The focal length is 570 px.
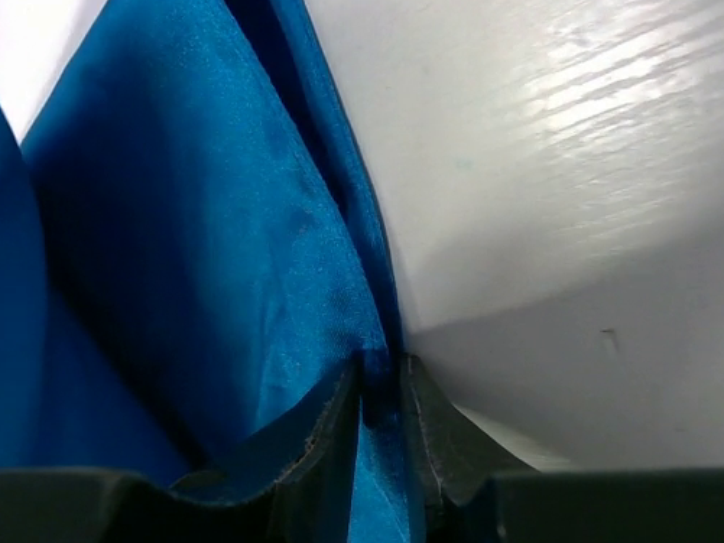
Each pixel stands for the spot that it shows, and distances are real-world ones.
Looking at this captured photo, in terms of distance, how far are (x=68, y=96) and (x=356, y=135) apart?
0.111 metres

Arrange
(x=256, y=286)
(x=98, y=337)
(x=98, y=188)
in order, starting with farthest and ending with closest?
(x=98, y=337) > (x=98, y=188) > (x=256, y=286)

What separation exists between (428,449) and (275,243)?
8.6 centimetres

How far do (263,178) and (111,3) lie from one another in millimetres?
65

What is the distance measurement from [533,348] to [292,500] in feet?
0.237

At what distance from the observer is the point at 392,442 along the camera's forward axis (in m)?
0.152

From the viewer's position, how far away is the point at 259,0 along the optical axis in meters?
0.131

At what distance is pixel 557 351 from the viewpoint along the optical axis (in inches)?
4.50

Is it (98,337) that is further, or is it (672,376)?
(98,337)

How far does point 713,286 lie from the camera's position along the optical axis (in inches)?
3.54

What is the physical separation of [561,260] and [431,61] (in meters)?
0.046

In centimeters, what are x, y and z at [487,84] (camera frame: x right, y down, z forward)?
(2.3, -3.4, 10.5)

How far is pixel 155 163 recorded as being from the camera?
17.8cm

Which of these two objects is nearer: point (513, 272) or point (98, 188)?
point (513, 272)

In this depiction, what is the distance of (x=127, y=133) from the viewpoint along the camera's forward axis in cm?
18.0

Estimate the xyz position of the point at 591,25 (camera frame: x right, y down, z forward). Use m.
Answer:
(0.037, -0.039, 0.090)

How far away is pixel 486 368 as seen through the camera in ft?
0.420

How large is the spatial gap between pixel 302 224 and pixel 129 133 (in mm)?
71

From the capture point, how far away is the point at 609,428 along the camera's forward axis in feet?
0.368

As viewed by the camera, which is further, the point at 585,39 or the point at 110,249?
the point at 110,249

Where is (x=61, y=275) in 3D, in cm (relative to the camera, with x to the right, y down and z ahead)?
(-11.6, 0.2, 22.8)

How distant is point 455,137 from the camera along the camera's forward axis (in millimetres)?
113

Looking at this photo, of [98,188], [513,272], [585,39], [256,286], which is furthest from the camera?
[98,188]
